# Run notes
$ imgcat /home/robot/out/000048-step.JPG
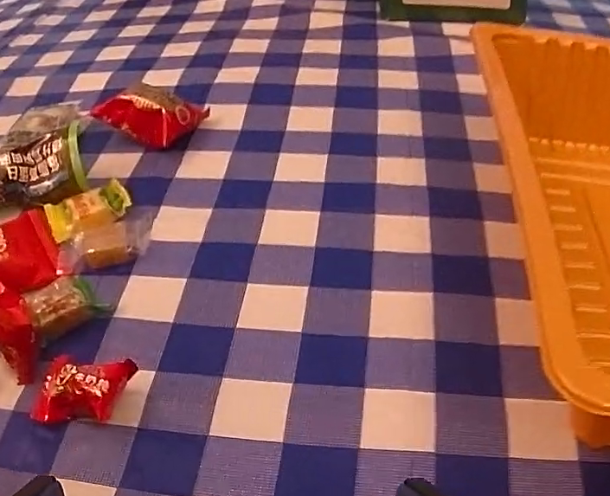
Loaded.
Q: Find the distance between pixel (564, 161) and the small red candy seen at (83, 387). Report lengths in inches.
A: 11.4
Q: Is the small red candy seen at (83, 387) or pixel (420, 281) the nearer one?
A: small red candy seen at (83, 387)
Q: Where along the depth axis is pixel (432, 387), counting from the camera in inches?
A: 9.7
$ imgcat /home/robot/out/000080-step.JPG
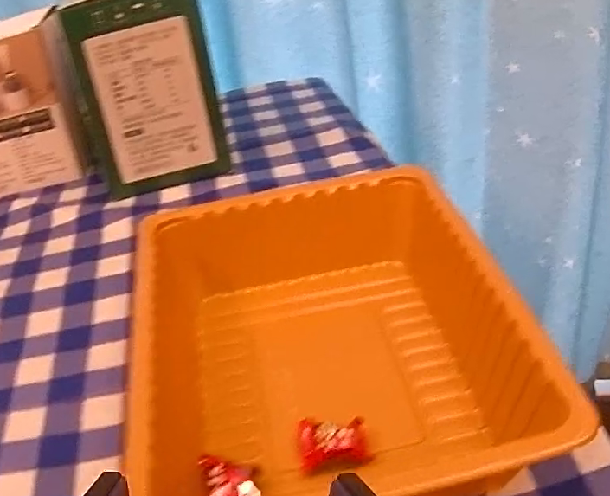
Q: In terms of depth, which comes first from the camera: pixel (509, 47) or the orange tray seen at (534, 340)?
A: orange tray seen at (534, 340)
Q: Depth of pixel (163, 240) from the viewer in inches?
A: 17.9
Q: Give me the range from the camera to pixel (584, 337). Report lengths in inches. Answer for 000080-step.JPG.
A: 45.5
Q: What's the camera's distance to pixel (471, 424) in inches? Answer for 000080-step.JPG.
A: 13.9
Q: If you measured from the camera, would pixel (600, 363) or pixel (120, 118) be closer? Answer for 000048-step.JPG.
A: pixel (600, 363)
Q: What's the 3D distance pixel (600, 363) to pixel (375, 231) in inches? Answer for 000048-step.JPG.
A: 4.9
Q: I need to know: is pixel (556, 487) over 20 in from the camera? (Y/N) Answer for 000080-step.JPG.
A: N
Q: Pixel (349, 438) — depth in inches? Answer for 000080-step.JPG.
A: 13.2
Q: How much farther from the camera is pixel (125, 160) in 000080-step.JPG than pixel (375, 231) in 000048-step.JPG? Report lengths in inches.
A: 11.4
